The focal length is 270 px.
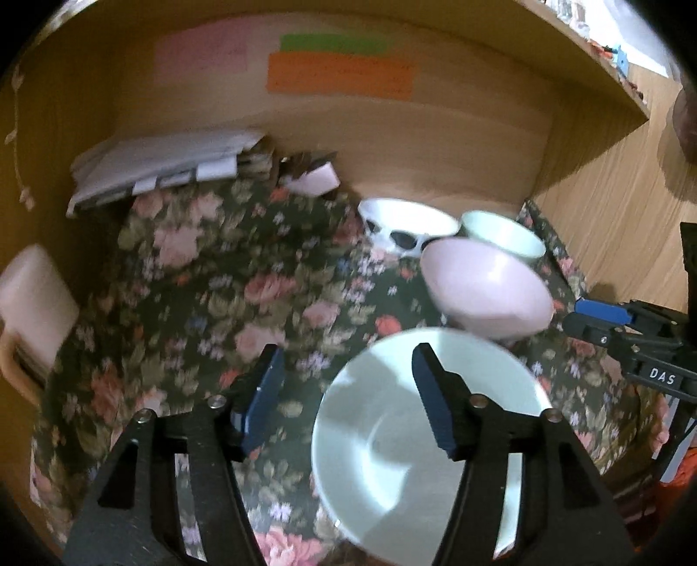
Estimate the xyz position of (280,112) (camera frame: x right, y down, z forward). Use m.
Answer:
(-0.093, -0.235, 0.311)

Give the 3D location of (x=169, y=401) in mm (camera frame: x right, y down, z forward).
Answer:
(-149, 101, 170)

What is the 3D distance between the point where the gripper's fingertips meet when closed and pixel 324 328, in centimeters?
12.7

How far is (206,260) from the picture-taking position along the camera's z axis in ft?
0.933

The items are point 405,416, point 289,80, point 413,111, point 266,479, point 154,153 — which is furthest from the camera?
point 413,111

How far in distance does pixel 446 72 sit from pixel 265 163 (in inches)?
11.92

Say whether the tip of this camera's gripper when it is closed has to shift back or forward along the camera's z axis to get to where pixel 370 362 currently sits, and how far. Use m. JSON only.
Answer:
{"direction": "forward", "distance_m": 0.062}

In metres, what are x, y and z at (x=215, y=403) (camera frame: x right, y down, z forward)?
(-0.041, 0.038, 0.069)

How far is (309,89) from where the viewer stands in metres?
0.295

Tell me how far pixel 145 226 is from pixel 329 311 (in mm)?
220

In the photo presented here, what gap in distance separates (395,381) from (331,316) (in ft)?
0.323

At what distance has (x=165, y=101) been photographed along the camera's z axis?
249 millimetres

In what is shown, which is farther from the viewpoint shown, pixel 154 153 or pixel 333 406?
pixel 154 153

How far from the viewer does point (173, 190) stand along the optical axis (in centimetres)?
22.1

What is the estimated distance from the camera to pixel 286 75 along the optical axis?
0.901ft

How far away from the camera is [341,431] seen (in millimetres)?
155

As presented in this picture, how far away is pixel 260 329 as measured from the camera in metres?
0.245

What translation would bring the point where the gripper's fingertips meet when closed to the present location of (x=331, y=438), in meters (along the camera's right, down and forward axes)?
(-0.010, 0.065, 0.018)

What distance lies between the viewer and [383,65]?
282mm

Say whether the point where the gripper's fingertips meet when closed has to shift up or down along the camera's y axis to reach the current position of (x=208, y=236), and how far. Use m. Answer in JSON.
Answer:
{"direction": "up", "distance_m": 0.083}

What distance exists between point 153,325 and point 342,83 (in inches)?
15.03

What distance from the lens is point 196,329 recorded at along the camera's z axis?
0.232m

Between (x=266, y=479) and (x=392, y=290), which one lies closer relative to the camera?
(x=266, y=479)

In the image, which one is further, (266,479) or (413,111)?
(413,111)

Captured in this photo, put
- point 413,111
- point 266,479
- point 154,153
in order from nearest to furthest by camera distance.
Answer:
point 266,479
point 154,153
point 413,111

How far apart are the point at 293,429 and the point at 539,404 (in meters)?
0.200

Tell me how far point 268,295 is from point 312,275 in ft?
0.192
